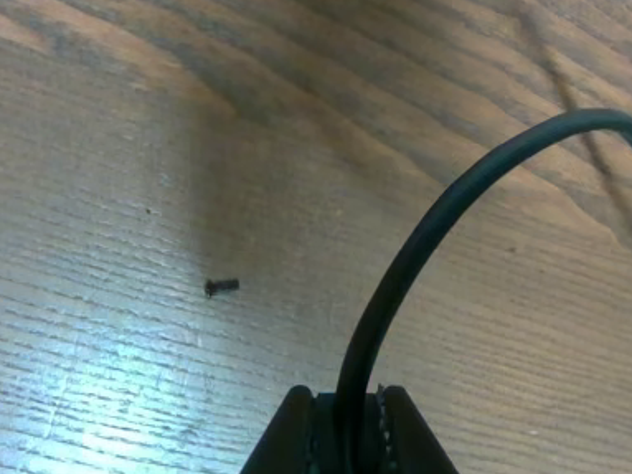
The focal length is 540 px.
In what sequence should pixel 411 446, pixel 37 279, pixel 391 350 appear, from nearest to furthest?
1. pixel 411 446
2. pixel 37 279
3. pixel 391 350

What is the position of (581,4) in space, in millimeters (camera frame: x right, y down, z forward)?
(105, -92, 202)

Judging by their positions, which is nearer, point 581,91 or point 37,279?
point 37,279

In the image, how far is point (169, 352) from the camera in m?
0.183

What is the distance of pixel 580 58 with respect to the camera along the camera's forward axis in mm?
203

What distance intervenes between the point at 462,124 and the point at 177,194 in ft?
0.346

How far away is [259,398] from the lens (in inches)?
7.48

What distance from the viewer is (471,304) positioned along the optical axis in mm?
202

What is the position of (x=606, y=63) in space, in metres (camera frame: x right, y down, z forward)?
(0.116, -0.069, 0.206)

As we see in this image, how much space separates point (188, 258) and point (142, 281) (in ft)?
0.054

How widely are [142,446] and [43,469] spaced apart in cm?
3.1

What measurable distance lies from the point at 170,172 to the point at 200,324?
5.2 centimetres

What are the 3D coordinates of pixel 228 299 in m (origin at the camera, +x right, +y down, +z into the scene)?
(-0.030, 0.021, 0.186)

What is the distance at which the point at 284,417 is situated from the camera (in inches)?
3.14

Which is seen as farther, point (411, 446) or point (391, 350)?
point (391, 350)

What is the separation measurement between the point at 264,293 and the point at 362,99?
0.076 meters

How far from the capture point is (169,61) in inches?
7.00

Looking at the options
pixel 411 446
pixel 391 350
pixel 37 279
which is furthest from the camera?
pixel 391 350

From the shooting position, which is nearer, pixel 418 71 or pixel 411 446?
pixel 411 446

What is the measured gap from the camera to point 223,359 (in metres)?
0.187

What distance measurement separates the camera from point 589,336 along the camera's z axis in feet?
0.695

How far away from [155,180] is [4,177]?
0.045 meters

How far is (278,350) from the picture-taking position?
0.190 m
